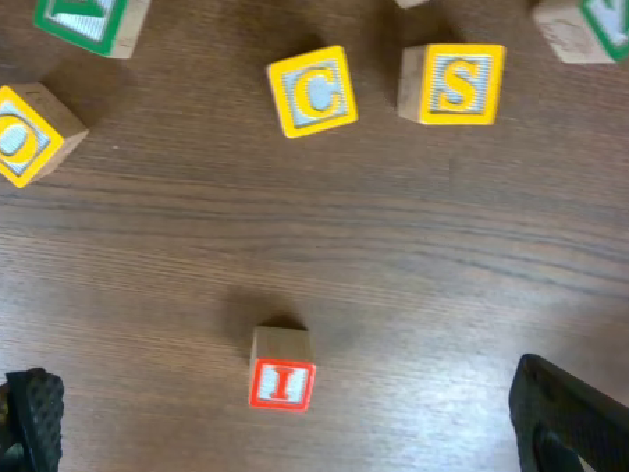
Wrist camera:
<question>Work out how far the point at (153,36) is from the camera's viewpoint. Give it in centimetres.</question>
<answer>19.5</answer>
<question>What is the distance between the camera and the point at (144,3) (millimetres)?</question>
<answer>179</answer>
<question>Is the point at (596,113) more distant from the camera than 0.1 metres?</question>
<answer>yep</answer>
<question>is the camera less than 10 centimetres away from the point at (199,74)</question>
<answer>nope</answer>
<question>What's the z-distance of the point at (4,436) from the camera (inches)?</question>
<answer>2.9</answer>
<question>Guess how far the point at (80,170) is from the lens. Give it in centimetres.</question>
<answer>20.9</answer>
